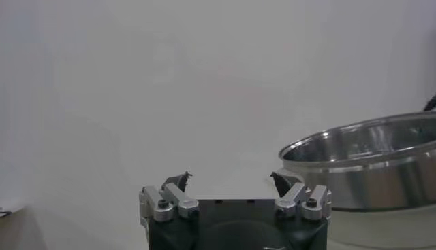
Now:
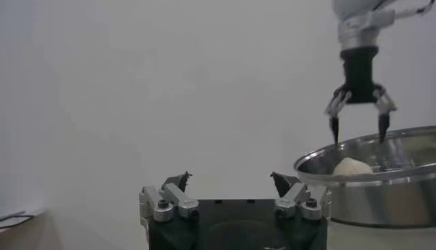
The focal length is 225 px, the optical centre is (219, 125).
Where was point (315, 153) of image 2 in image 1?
[300, 142]
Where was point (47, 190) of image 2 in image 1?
[26, 186]
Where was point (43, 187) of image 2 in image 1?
[22, 183]
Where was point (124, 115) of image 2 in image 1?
[106, 107]
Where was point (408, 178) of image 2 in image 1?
[387, 162]
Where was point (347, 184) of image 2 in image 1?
[330, 170]
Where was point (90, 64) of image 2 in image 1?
[69, 54]
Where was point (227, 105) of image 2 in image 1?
[212, 96]
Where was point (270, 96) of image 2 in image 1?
[256, 87]
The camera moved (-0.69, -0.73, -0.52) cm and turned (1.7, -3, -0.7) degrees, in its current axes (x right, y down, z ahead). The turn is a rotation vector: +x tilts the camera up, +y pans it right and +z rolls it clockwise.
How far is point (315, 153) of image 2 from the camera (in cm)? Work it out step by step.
Same point in image 1: (300, 142)
Lens distortion: small
Corrected for the turn = (300, 142) rotated by (-1.7, 3, 0.7) degrees = (314, 150)
Shift in y = 150 − 153 = -3 px, too small to triangulate
Depth by eye ≈ 49.7 cm
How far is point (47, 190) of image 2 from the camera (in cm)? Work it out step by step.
Same point in image 1: (26, 186)
Lens distortion: small
Corrected for the turn = (26, 186) rotated by (-1.7, 3, 0.7) degrees = (43, 188)
Shift in x = 43 − 47 = -4 px, too small to triangulate
Depth by eye ≈ 63.7 cm
